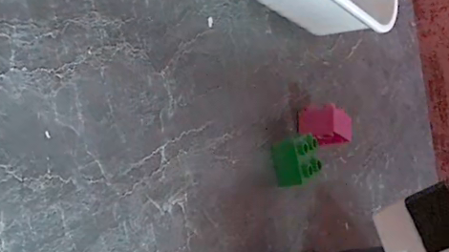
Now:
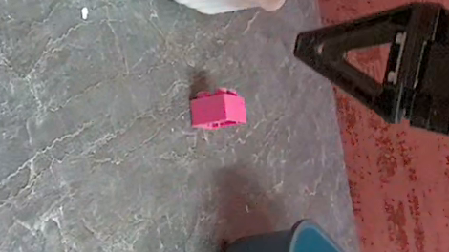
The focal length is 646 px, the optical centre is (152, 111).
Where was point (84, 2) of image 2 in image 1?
[210, 12]
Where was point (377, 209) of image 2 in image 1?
out of view
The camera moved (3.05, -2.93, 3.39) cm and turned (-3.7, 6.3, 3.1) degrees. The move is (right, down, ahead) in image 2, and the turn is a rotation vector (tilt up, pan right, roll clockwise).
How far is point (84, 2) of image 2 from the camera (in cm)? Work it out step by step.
Same point in image 1: (210, 12)
Lens distortion: small, but non-square pixels can throw off triangulation
Estimated depth ≈ 41.1 cm
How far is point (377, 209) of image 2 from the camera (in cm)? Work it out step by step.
Same point in image 1: out of view, so can't triangulate
Estimated depth ≈ 83.4 cm
